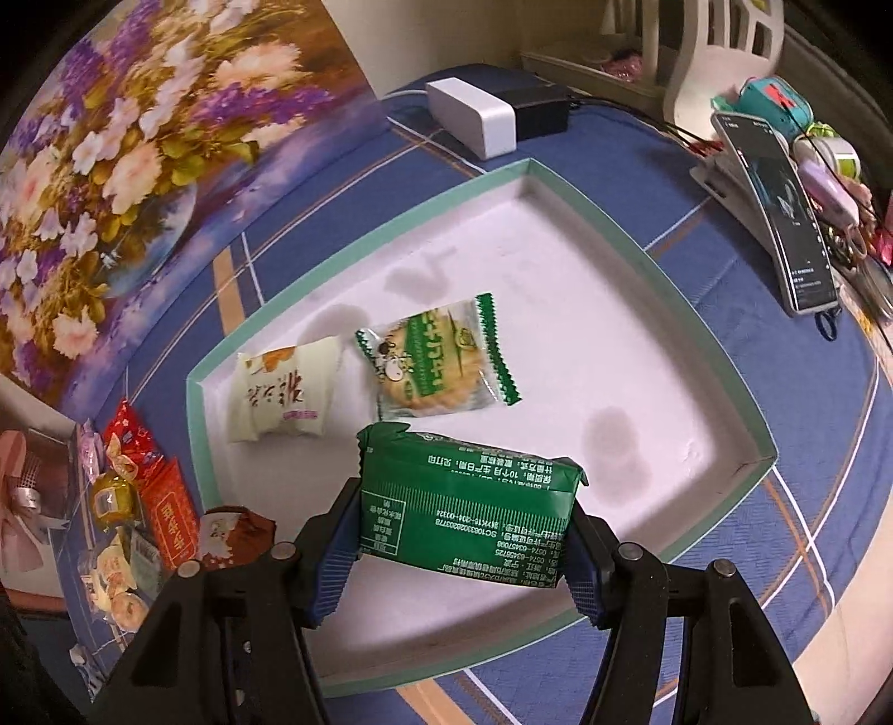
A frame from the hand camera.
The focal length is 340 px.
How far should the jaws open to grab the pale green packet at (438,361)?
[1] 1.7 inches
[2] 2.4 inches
[2]
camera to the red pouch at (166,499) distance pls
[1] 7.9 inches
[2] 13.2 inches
[1]
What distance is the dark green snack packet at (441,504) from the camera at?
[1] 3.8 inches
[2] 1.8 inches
[1]
